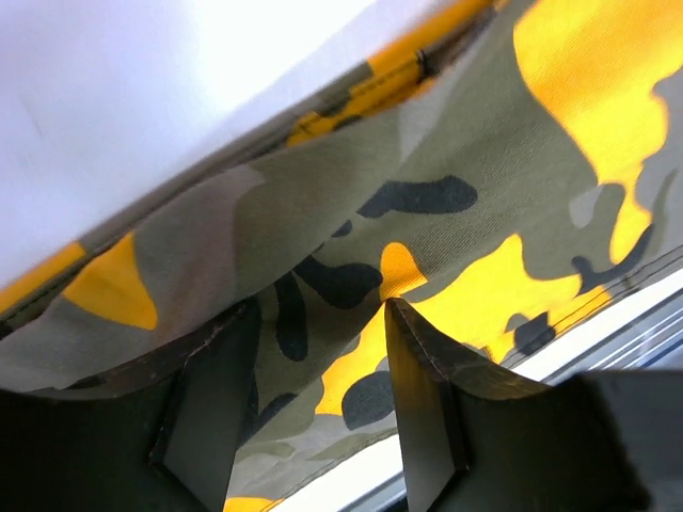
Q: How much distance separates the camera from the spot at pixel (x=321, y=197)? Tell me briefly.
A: It's about 5.1 inches away.
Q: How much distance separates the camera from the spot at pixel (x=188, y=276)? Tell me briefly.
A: It's about 5.2 inches away.
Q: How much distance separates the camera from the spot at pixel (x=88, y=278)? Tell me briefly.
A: It's about 4.8 inches away.
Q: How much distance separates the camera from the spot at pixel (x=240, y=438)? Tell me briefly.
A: It's about 7.1 inches away.
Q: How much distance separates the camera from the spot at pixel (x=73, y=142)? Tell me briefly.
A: It's about 3.9 inches away.
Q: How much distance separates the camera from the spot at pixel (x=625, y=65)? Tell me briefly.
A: It's about 5.9 inches away.
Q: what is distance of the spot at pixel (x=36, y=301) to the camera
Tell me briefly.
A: The camera is 4.9 inches from the spot at pixel (x=36, y=301).
